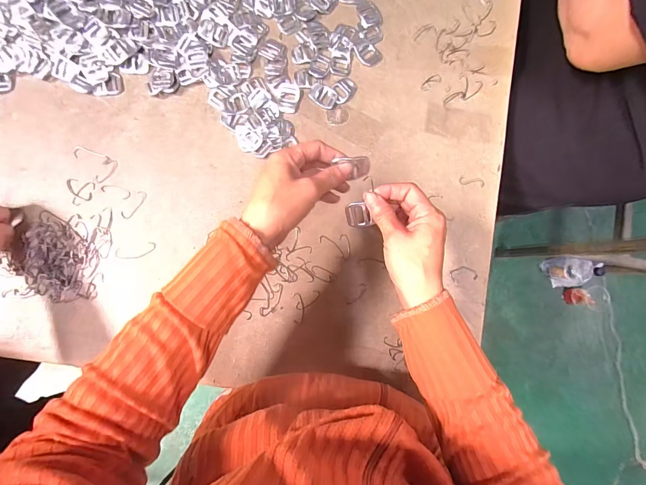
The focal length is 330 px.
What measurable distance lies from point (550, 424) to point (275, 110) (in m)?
1.622

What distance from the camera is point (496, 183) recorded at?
48.6 cm

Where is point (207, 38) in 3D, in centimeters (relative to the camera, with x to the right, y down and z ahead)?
(-16.2, -28.7, 46.2)

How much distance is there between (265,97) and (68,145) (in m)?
0.273

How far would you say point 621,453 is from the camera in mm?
1400

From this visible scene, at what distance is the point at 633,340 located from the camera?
1453 mm

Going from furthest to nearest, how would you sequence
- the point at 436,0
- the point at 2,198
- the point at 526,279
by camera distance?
the point at 526,279 → the point at 436,0 → the point at 2,198

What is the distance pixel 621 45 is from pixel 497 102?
14.3 centimetres

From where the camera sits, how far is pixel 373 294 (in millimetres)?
461

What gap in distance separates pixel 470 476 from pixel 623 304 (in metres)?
1.663

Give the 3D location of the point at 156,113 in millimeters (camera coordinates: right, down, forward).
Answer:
(-232, -179, 459)

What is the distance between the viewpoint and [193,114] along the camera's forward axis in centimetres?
46.2

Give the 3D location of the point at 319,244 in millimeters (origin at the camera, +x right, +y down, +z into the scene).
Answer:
(-5, 3, 457)

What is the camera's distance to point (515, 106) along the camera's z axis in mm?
568

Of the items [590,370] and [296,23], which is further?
[590,370]

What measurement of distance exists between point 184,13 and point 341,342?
512 millimetres

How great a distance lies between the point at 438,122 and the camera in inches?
19.22

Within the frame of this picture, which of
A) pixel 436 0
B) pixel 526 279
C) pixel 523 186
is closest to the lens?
pixel 436 0

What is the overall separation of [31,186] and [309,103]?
39.3 cm

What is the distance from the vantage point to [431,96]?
1.609ft

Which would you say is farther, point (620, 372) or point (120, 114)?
point (620, 372)

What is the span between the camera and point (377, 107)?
0.479 m

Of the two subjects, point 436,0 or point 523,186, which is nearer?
point 436,0
